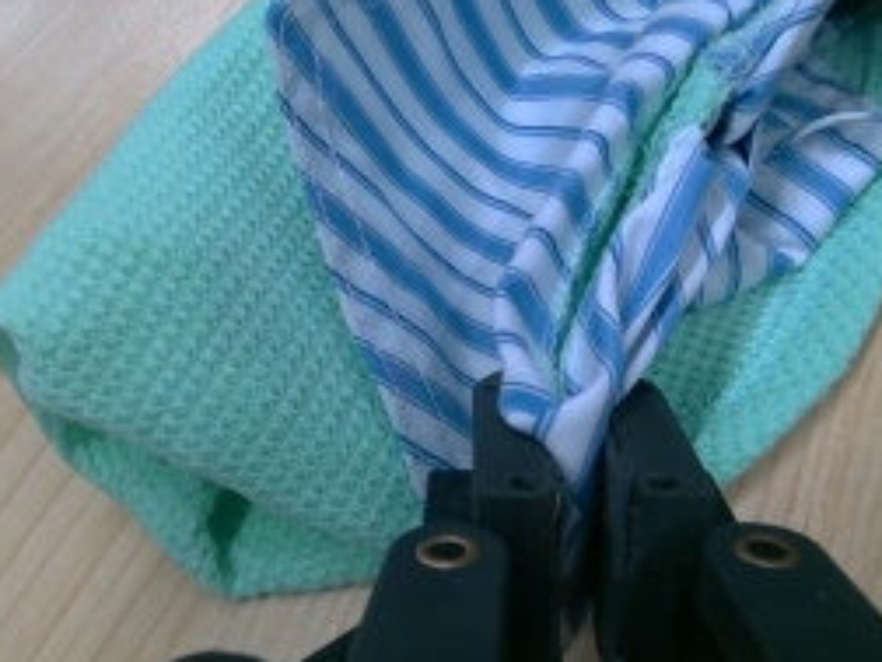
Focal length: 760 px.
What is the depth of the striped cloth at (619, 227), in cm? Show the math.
Real size ≈ 7.3 cm
Opposite edges: (320, 227), (827, 227)
Size in pixels = 827 - 320 = 507 px
Distance from the camera = focal length × real size / size in pixels = 760 × 7.3 / 507 = 10.9 cm
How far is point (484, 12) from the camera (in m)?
0.13
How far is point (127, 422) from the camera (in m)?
0.11
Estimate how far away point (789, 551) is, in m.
0.07
